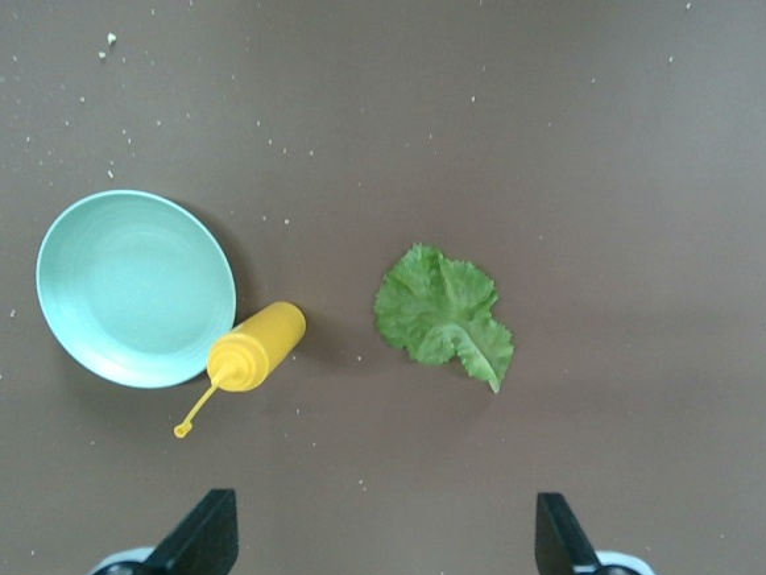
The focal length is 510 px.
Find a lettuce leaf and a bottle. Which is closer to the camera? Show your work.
Lettuce leaf: at (435, 300), depth: about 51.6 cm
Bottle: at (244, 356), depth: about 38.5 cm
Compare the depths: 38.5 < 51.6
Answer: bottle
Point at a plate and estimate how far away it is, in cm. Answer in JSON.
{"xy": [133, 277], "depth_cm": 51.9}
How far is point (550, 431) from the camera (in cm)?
55.5
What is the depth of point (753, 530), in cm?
57.8
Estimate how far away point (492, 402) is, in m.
0.55
